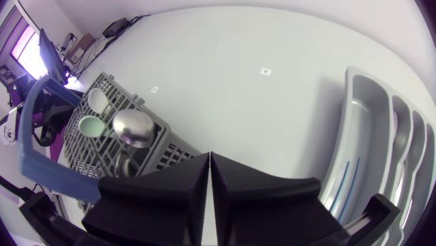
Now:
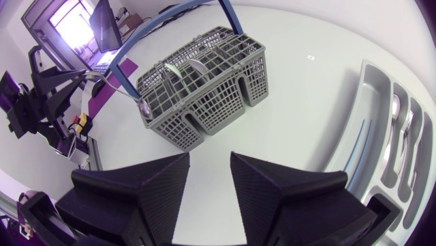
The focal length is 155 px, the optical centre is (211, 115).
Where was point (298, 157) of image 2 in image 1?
hidden
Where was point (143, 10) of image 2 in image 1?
[94, 29]
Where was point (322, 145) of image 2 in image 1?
hidden
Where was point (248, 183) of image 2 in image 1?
on the gripper
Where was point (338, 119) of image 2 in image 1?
[308, 172]
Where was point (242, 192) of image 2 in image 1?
on the gripper
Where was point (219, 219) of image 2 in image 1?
out of view
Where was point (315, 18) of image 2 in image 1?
[271, 8]
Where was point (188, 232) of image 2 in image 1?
out of view
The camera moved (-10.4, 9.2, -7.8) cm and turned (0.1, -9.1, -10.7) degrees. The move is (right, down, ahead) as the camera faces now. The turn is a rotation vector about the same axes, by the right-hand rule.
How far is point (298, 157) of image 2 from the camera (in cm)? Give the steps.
Match in image 1: hidden, so can't triangulate
Depth by eye ≈ 22.3 cm
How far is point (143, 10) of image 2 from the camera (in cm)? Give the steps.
Match in image 1: (94, 29)
Lens distortion: too large to triangulate
Depth by eye ≈ 145.2 cm
